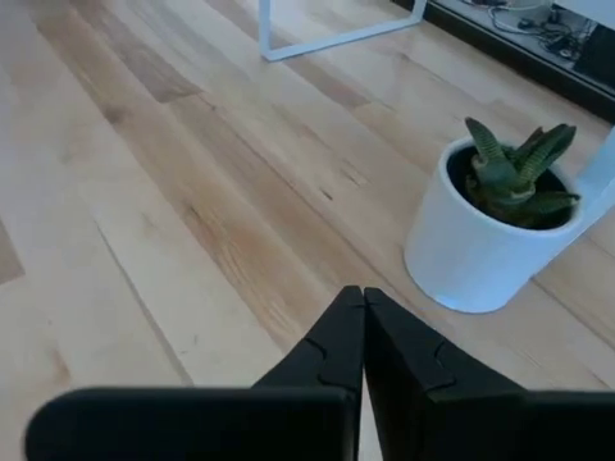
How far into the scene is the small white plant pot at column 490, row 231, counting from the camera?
0.181 metres or so.
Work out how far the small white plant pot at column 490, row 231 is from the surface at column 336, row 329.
I'd say 0.130 metres.
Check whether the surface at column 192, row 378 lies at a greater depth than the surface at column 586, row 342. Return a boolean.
False
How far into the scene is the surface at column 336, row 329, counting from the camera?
I'd say 0.078 metres.
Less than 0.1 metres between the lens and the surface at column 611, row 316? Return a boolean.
False
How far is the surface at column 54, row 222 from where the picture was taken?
Estimated at 0.253 metres.
